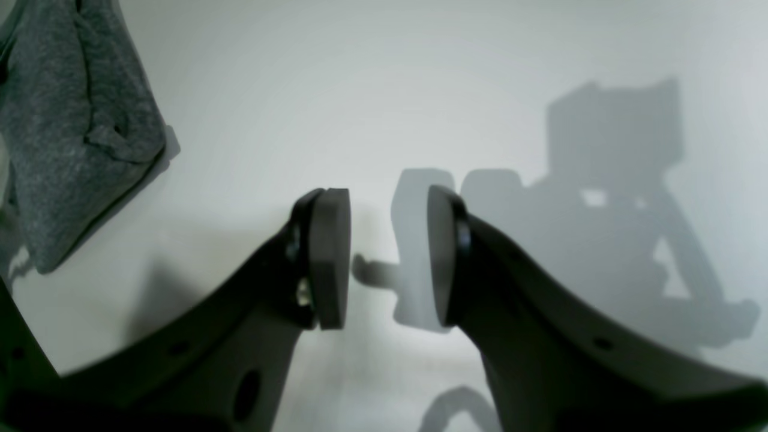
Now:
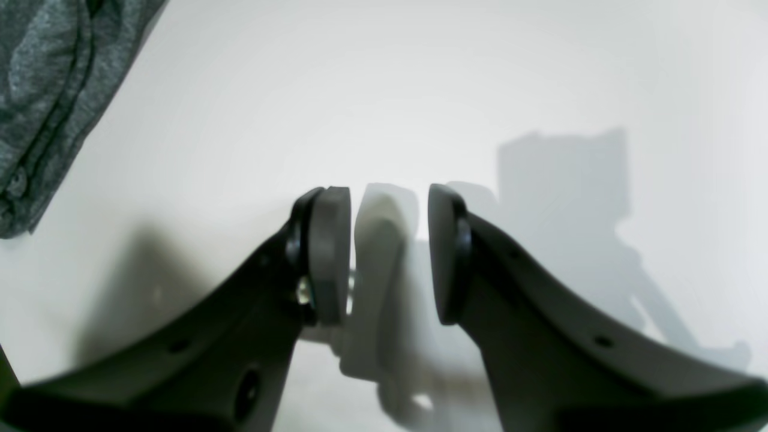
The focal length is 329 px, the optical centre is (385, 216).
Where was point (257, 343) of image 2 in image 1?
on the gripper
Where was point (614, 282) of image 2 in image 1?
hidden
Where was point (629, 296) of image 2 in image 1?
hidden
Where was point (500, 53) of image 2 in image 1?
[377, 94]
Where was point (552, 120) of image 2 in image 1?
[416, 145]
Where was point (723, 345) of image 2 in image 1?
hidden
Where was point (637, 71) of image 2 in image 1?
[473, 101]
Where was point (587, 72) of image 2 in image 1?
[438, 105]
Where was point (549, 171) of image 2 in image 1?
[416, 185]
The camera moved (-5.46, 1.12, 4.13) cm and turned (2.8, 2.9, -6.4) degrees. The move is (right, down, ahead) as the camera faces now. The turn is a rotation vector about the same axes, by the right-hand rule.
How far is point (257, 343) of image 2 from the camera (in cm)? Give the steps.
Match in image 1: it moves with the camera, so can't triangulate
Estimated depth ≈ 6.8 cm
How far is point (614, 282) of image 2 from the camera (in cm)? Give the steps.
Match in image 1: hidden, so can't triangulate
Estimated depth ≈ 11.7 cm
